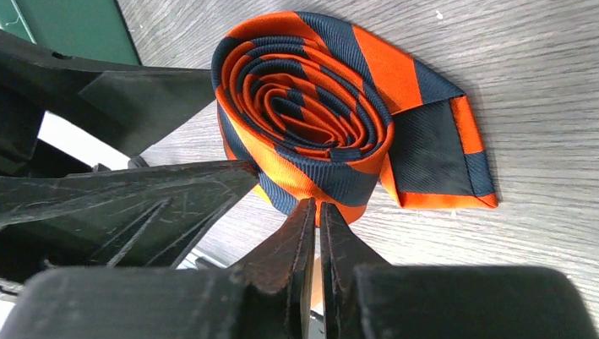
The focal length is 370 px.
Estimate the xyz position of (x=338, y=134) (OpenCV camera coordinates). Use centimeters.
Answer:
(1.8, -1.6, 16.8)

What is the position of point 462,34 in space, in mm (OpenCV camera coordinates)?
(59, -49, 128)

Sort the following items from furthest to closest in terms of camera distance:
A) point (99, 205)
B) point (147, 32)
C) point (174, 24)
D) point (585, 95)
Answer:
1. point (147, 32)
2. point (174, 24)
3. point (99, 205)
4. point (585, 95)

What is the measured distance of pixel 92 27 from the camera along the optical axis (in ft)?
1.20

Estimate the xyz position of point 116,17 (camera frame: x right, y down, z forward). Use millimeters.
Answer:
(-186, -155, 382)

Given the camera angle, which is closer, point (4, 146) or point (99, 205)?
point (99, 205)

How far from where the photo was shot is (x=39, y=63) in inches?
7.12

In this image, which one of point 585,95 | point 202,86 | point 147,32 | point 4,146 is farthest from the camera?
point 147,32

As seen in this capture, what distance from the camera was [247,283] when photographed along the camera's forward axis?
4.0 cm

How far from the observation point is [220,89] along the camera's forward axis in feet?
0.49

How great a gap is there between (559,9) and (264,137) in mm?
106

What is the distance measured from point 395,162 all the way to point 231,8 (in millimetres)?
145

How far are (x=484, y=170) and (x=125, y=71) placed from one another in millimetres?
180

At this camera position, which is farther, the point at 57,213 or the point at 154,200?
the point at 154,200

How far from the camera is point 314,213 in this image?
14.2cm

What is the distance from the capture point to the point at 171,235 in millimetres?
161

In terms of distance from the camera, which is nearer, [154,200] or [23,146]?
[154,200]

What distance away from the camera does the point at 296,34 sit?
0.17 metres

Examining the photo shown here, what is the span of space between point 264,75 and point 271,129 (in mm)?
34

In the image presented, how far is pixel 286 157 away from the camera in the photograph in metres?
0.14

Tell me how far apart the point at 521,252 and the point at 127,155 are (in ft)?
0.72

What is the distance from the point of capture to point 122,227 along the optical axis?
0.15 meters

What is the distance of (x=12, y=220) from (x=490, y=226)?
174 mm
